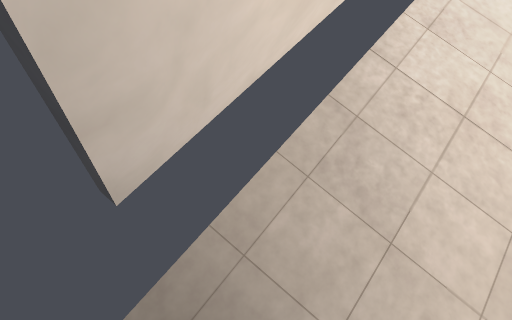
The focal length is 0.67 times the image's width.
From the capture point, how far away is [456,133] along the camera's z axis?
201.6cm

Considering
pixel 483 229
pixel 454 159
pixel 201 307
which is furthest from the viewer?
pixel 454 159

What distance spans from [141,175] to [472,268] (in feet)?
5.28

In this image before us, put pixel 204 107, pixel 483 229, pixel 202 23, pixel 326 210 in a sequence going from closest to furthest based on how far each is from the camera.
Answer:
pixel 202 23
pixel 204 107
pixel 326 210
pixel 483 229

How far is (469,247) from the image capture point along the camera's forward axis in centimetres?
171.2

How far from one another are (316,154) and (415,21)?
1.36m

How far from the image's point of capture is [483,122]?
209.4 centimetres

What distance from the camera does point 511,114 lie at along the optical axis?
216.9cm

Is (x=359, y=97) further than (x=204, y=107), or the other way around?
(x=359, y=97)

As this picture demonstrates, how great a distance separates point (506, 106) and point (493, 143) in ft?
1.13

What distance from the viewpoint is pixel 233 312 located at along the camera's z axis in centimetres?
138.7

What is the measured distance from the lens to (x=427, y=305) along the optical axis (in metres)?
1.55

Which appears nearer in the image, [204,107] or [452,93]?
[204,107]

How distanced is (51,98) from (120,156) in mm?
421

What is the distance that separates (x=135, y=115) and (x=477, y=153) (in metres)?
1.87

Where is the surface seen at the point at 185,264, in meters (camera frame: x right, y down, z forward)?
(-0.291, 0.432, 1.431)

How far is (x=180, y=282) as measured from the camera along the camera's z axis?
1398 mm

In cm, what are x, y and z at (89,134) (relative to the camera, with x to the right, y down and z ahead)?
(-46.8, -7.2, 97.3)

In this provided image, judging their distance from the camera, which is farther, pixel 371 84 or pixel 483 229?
pixel 371 84

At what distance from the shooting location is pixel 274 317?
1.41 m

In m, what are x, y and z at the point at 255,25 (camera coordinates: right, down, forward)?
(-0.002, -0.547, 1.408)

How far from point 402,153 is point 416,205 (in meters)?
0.29

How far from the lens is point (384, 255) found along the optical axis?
1611mm
